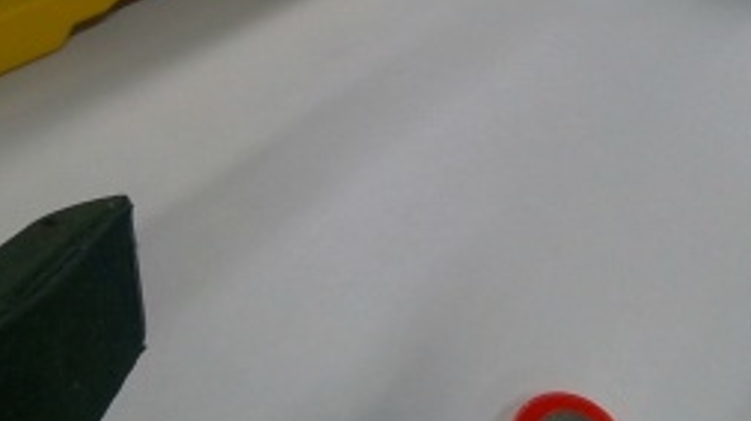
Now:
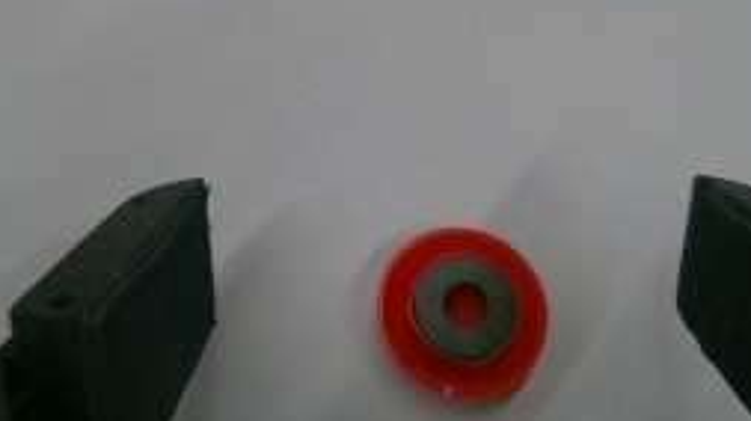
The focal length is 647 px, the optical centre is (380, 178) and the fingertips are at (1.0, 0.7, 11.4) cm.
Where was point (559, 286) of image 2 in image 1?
out of view
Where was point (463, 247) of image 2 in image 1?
[569, 405]
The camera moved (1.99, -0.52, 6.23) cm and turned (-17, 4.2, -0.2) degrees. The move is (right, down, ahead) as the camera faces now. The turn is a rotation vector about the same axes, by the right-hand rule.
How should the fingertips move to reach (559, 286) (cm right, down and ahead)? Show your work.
Same point in image 1: out of view, so can't triangulate
Estimated depth ≈ 12.1 cm
Right of the camera = (x - centre x) · depth / focal length = (559 - 380) · 12.1 / 647 = 3.3 cm
Down from the camera = (y - centre y) · depth / focal length = (286 - 178) · 12.1 / 647 = 2.0 cm
Offset = (right, down, depth) - fingertips = (3.3, 2.0, 12.1) - (1.0, 0.7, 11.4) = (2.3, 1.3, 0.7) cm
If I closed now, would that point be between the fingertips? maybe
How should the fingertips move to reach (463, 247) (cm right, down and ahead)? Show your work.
Same point in image 1: (569, 405)
Lens distortion: small
Corrected for the turn = (569, 405) rotated by (17, -4.2, 0.2) degrees = (509, 203)
Disparity in x = 509 - 463 = 46 px
Pixels from centre = 509 - 380 = 129 px
Depth = (focal length · move right - pixels from centre · move ahead) / disparity = (647 · 1.99 - 129 · 6.23) / 46 = (1287.53 - 803.67) / 46 = 483.86 / 46 = 10.5 cm
Right of the camera = (x - centre x) · depth / focal length = (463 - 380) · 10.5 / 647 = 1.3 cm
Down from the camera = (y - centre y) · depth / focal length = (247 - 178) · 10.5 / 647 = 1.1 cm
Offset = (right, down, depth) - fingertips = (1.3, 1.1, 10.5) - (1.0, 0.7, 11.4) = (0.3, 0.4, -0.9) cm
If I closed now, would that point be between the fingertips? yes
